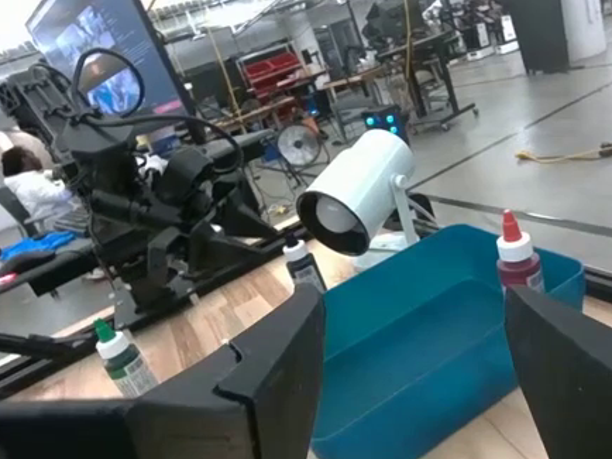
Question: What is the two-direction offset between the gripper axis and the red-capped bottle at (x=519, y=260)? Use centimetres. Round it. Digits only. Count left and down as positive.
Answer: [-11, 10]

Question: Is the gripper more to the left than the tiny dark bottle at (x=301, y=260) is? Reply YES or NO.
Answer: NO

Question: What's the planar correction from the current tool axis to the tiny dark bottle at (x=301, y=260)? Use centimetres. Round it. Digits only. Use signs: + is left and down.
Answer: [10, 17]

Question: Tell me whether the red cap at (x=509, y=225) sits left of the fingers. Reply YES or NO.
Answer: NO

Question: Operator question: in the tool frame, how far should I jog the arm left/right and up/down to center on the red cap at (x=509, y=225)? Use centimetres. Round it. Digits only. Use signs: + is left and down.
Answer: [-10, 8]

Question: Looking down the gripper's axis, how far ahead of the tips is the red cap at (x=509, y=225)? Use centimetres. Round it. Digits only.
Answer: 25

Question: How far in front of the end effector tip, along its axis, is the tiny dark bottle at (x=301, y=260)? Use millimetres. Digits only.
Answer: 392

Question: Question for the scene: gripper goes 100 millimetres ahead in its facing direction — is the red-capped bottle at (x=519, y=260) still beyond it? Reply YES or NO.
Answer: YES

